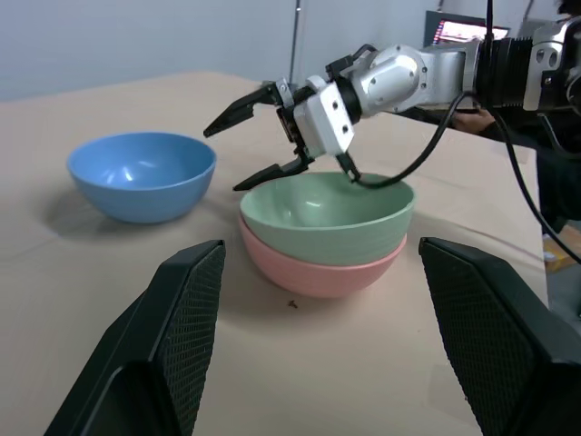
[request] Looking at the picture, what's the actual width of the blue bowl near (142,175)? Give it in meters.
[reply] 0.122 m wide.
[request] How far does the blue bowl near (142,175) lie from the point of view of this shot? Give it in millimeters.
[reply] About 399 mm from the camera.
